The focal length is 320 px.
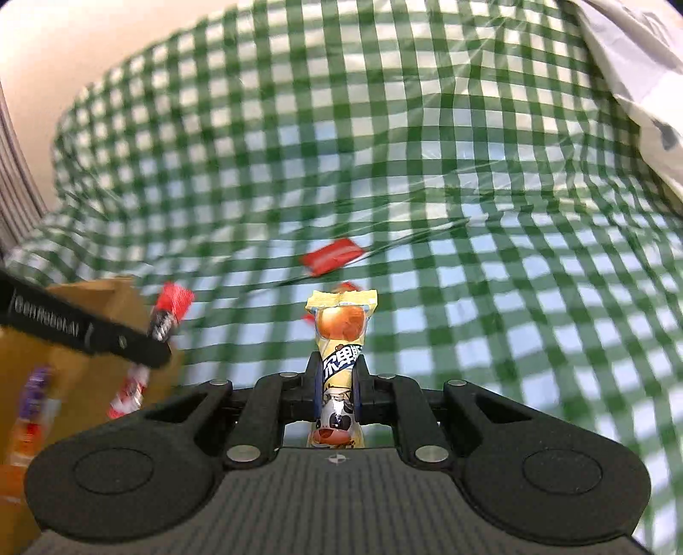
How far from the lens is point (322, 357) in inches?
5.15

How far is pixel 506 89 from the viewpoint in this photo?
1.387ft

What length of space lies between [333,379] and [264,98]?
19.93 inches

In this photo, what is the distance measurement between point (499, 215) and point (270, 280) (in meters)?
0.364

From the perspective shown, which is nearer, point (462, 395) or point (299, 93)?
point (462, 395)

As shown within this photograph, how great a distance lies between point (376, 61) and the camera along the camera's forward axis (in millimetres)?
427

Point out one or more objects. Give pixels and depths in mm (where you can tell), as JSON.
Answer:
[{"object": "checked tablecloth", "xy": [470, 170], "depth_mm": 480}, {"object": "yellow snack pack", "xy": [340, 328], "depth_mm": 142}, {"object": "box", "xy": [111, 294]}]

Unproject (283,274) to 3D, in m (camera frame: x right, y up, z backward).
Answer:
(-0.078, 0.014, -0.445)

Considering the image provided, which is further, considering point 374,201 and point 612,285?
point 374,201

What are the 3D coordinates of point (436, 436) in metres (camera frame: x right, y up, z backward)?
(0.021, -0.033, -0.062)

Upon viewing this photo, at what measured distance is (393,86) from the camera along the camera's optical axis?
442 millimetres

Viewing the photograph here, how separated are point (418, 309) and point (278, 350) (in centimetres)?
16.3

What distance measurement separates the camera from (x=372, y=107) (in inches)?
18.09

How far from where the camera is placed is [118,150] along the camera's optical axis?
50.4 centimetres

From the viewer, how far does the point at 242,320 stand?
1.281 ft

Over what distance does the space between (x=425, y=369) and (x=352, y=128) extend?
15.24 inches

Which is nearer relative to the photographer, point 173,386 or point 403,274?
point 173,386

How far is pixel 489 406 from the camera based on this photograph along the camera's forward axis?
75mm
